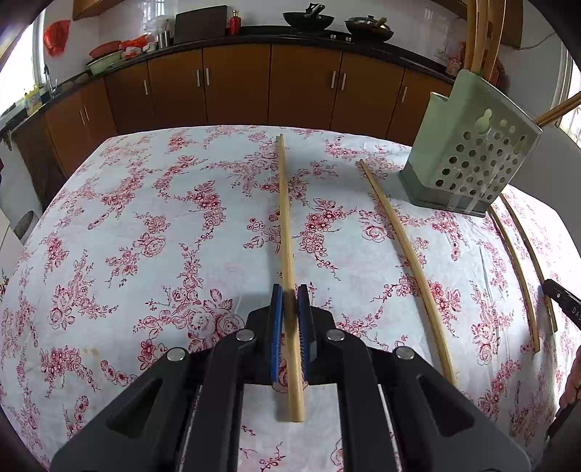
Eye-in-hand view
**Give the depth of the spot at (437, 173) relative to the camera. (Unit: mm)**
166 mm or so.

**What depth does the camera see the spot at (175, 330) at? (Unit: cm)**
It's 10.6 cm away.

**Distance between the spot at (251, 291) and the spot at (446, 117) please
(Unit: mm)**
Somewhere around 199 mm.

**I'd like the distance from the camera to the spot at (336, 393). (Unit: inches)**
That's 3.7 in.

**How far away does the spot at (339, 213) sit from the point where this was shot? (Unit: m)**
It's roughly 0.175 m from the lens.

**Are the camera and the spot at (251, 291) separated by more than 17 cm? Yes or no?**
no

